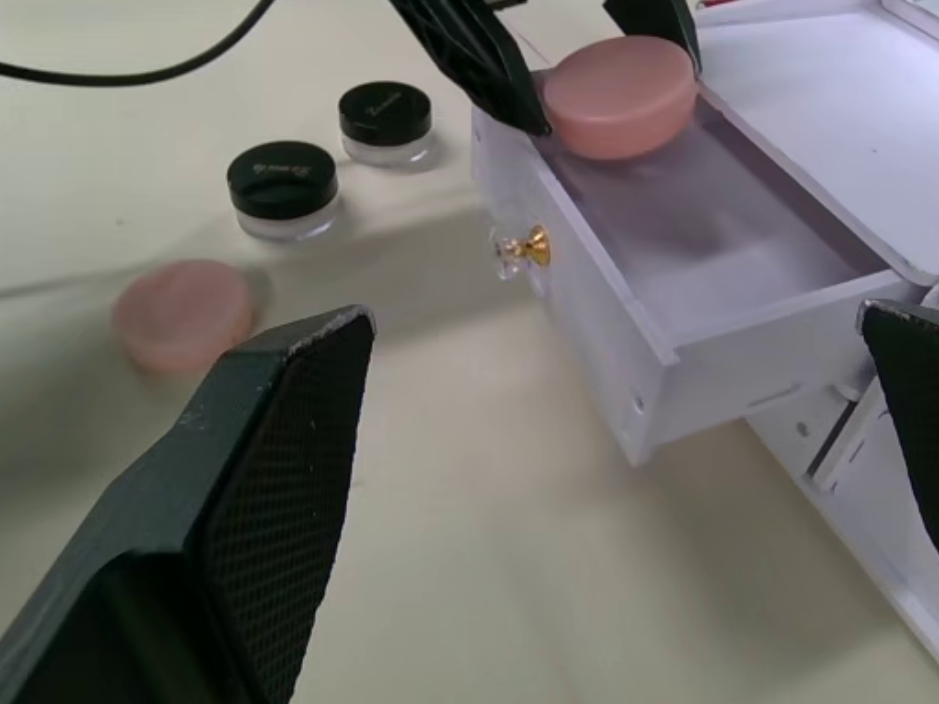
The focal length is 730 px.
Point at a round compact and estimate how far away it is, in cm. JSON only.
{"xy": [285, 189], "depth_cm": 35.4}
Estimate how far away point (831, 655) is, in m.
0.24
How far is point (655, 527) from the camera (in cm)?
26.6
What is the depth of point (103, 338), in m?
0.31
